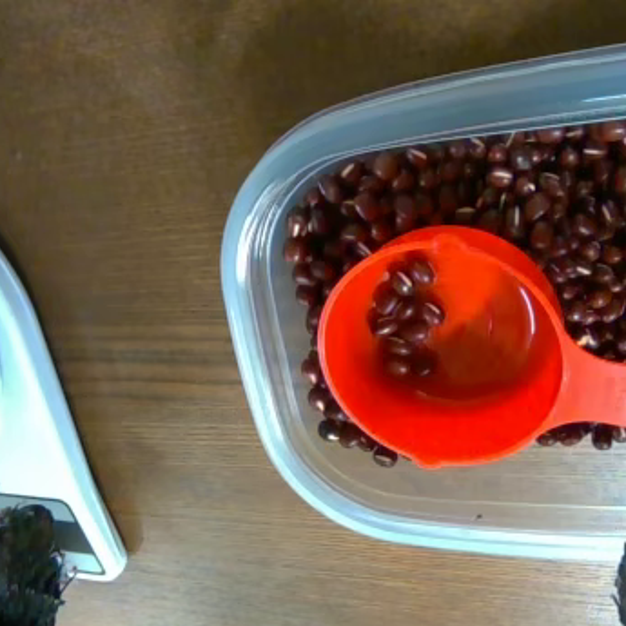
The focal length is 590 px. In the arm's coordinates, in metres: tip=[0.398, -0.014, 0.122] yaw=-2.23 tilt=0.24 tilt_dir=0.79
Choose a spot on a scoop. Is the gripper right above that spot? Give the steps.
Scoop: at (518, 383)
Going straight down, the gripper lands at: (413, 349)
Gap right in the picture: about 0.028 m
Gap up in the picture: about -0.004 m
Picture right, in the arm's axes = (cos(yaw), sin(yaw)) = (cos(-2.23), sin(-2.23)) = (-0.612, -0.790)
Picture up, in the arm's axes = (-sin(yaw), cos(yaw)) = (0.790, -0.612)
Move = gap right * picture right + gap up * picture up = 0.028 * (-0.612, -0.790) + (-0.004) * (0.790, -0.612) = (-0.020, -0.020) m
Goal = tip + move = (0.398, -0.014) + (-0.020, -0.020) = (0.378, -0.034) m
Length of the move = sqrt((-0.020)^2 + (-0.020)^2) = 0.028 m
Lined up (within 0.02 m)? 0.028 >= 0.02, so no
